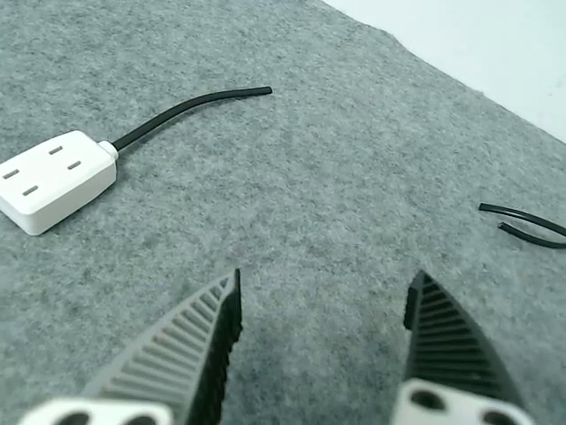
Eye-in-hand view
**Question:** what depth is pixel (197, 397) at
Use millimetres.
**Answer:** 79

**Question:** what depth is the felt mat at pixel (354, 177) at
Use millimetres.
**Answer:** 258

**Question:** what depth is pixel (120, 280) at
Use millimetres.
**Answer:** 176

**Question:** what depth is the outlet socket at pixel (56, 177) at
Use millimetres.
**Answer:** 173

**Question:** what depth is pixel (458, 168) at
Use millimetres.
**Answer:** 301

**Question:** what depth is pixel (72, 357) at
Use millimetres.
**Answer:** 154

